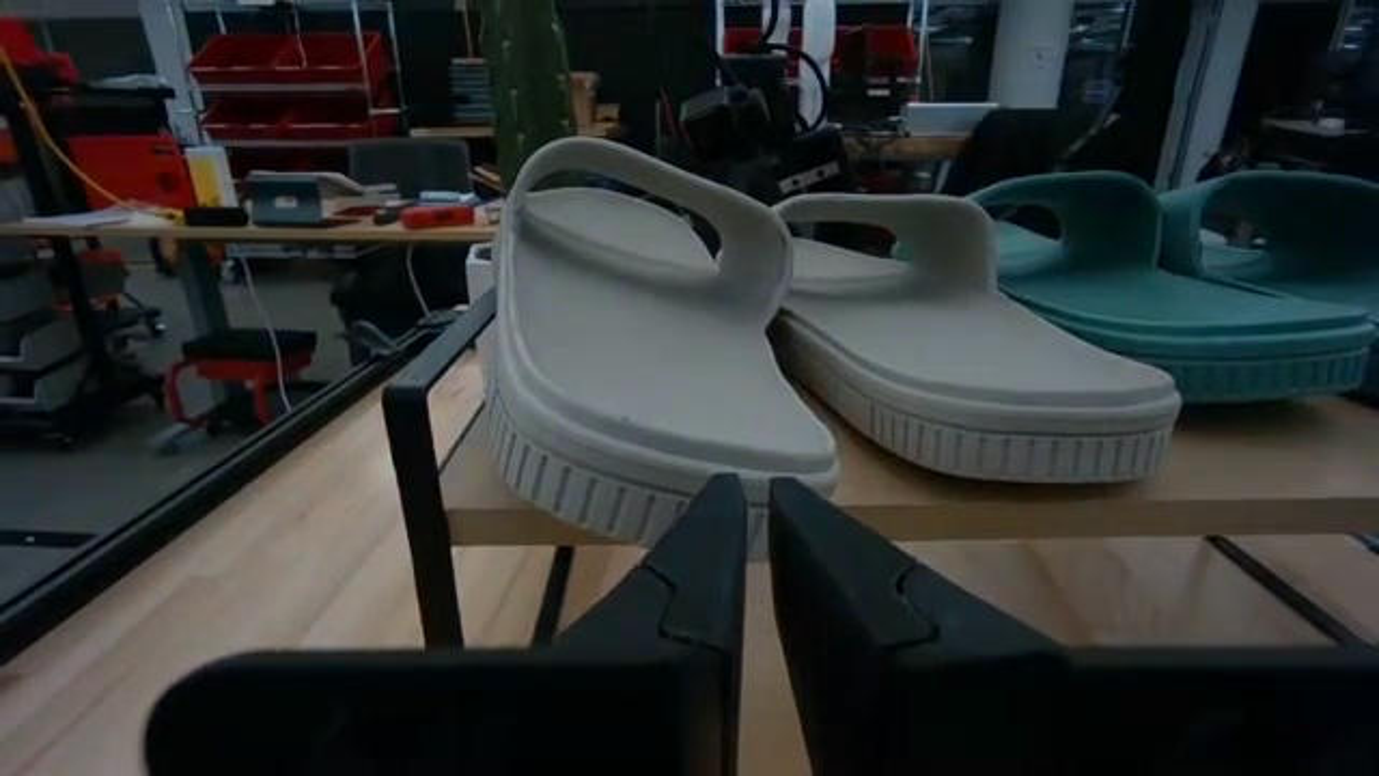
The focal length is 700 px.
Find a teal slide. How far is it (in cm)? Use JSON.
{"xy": [1252, 345], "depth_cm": 24.5}
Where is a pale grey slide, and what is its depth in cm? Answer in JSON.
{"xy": [979, 391], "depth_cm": 20.7}
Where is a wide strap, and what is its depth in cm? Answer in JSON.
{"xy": [940, 225], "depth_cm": 29.3}
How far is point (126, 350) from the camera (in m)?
2.982
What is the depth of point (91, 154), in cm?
247.7
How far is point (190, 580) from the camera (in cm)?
40.0
